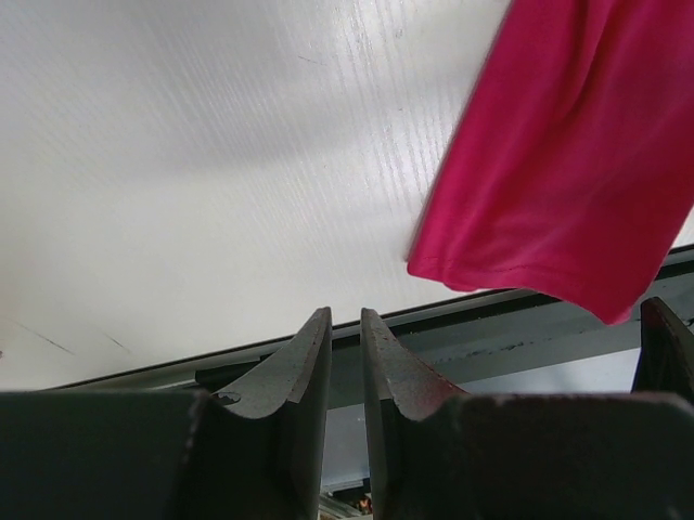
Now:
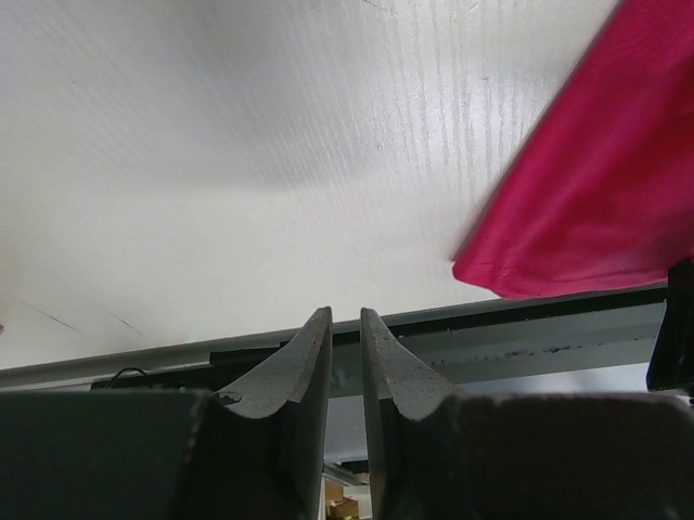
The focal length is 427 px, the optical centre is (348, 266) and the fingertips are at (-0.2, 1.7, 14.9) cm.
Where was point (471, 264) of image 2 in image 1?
[420, 258]
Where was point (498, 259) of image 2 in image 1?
[442, 252]
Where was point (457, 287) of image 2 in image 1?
[411, 282]
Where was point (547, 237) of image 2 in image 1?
[478, 229]
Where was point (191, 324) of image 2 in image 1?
[177, 341]
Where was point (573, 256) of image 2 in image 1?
[501, 245]
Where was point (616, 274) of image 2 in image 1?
[541, 263]
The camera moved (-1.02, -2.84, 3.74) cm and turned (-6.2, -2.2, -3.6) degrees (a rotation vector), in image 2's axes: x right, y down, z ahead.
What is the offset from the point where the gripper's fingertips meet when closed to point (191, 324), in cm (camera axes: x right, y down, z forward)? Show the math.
Match in image 1: (177, 341)
Lens distortion: small
Corrected for the turn = (177, 341) rotated by (6.2, 2.2, 3.6) degrees = (195, 283)
Shift in y = 283 - 324 = -41 px
Pixels from centre = 283 - 266 = 17 px
Depth = (focal length × move down - pixels from centre × move ahead) / shift = (427 × (-2.84) - 17 × 3.74) / (-41) = (-1212.68 - 63.58) / (-41) = -1276.26 / (-41) = 31.1 cm
Right of the camera = (x - centre x) × depth / focal length = (191 - 348) × 31.1 / 427 = -11.4 cm
Down from the camera = (y - centre y) × depth / focal length = (324 - 266) × 31.1 / 427 = 4.2 cm
Offset = (right, down, depth) - fingertips = (-11.4, 4.2, 31.1) - (-0.2, 1.7, 14.9) = (-11.2, 2.5, 16.2) cm
Between the fingers? no
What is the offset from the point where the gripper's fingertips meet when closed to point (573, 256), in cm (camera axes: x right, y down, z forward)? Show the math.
Match in image 1: (501, 245)
Lens distortion: small
Corrected for the turn = (501, 245) rotated by (6.2, 2.2, 3.6) degrees = (524, 208)
Shift in x = 524 - 573 = -49 px
Pixels from centre = 524 - 348 = 176 px
Depth = (focal length × move right - pixels from centre × move ahead) / shift = (427 × (-1.02) - 176 × 3.74) / (-49) = (-435.54 - 658.24) / (-49) = -1093.78 / (-49) = 22.3 cm
Right of the camera = (x - centre x) × depth / focal length = (573 - 348) × 22.3 / 427 = 11.8 cm
Down from the camera = (y - centre y) × depth / focal length = (256 - 266) × 22.3 / 427 = -0.5 cm
Offset = (right, down, depth) - fingertips = (11.8, -0.5, 22.3) - (-0.2, 1.7, 14.9) = (12.0, -2.2, 7.4) cm
Between the fingers? no
